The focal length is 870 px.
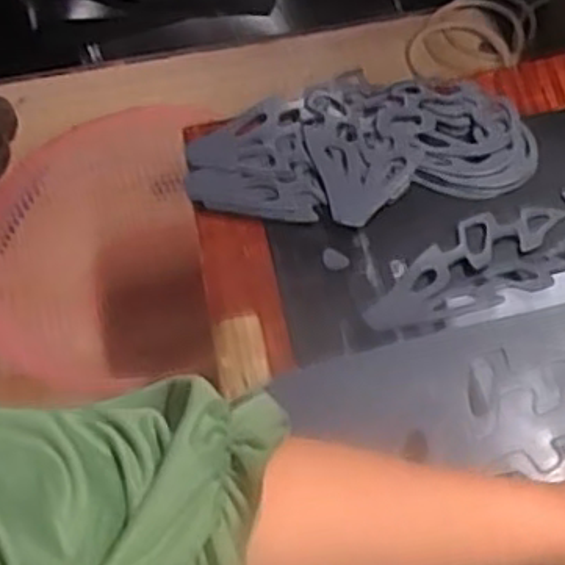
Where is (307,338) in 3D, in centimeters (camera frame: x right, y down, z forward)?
(1.8, 3.9, 62.5)

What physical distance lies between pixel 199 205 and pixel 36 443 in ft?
1.055

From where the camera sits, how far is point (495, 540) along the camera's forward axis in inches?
16.36

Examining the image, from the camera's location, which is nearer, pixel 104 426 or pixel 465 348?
pixel 104 426

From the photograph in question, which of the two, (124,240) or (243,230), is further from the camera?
(124,240)

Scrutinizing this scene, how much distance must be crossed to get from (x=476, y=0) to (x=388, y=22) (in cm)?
12.7

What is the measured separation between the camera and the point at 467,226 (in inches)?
24.64

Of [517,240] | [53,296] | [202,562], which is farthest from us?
[53,296]

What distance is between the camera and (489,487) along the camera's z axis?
41.9 cm

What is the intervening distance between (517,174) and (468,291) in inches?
5.34

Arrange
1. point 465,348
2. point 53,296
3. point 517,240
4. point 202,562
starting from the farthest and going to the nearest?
1. point 53,296
2. point 517,240
3. point 465,348
4. point 202,562

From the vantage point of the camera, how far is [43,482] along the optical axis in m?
0.336

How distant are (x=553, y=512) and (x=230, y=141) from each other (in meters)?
0.383

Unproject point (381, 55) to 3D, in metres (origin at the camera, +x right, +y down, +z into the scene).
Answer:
(0.130, -0.300, 1.126)

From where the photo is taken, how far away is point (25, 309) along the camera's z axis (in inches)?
36.32

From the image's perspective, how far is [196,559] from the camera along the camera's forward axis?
1.202 feet

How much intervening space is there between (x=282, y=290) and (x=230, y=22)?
0.835 metres

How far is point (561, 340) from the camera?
1.753ft

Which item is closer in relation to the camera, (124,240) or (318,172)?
(318,172)

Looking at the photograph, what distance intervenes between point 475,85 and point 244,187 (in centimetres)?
21.4

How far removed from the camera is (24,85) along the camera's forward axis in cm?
111.9

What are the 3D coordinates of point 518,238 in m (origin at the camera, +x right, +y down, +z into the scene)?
(0.169, -0.031, 0.614)

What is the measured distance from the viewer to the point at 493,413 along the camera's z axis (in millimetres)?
512
